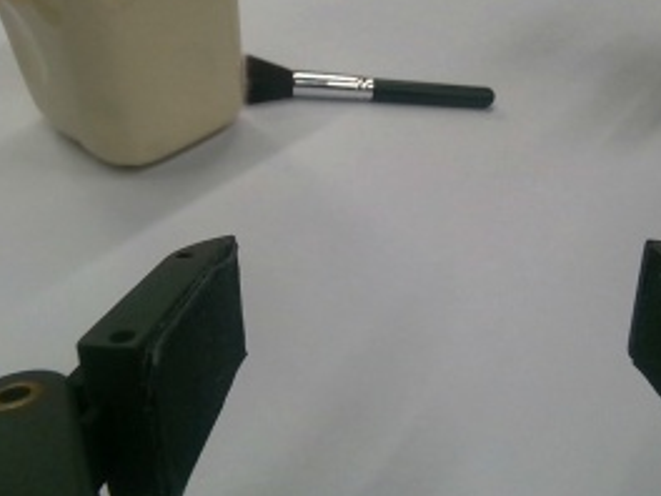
What's the distance from my viewpoint to the point at (527, 126) in cm?
Answer:
31.7
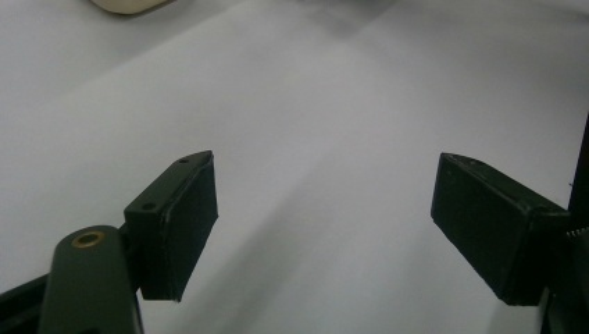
What's the distance from my viewpoint to the point at (231, 134) in cm?
Answer:
17.7
